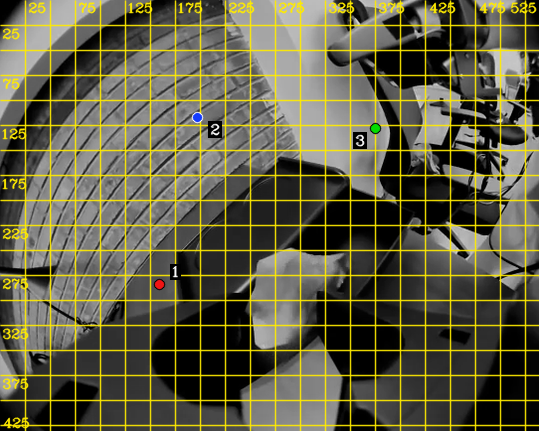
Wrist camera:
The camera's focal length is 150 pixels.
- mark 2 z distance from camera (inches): 17
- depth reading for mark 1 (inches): 14
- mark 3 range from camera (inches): 23
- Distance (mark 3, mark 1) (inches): 42
